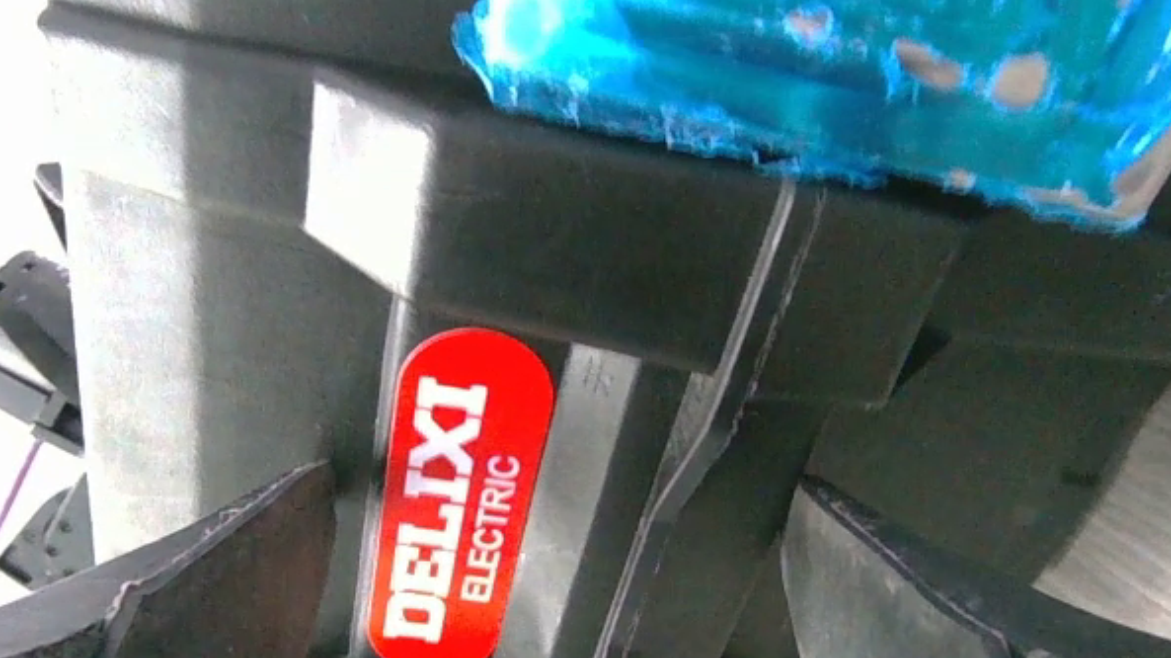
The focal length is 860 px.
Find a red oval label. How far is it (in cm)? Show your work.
Location: (474, 386)
Edges: (385, 492), (525, 515)
Apparent span = sqrt((525 - 385)**2 + (515 - 492)**2) = 142 px
True span ~ 2.3 cm
Distance = focal length * true span / apparent span = 860 * 2.3 / 142 = 13.9 cm
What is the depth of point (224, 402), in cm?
13.6
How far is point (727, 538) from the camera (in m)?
0.132
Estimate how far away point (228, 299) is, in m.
0.127
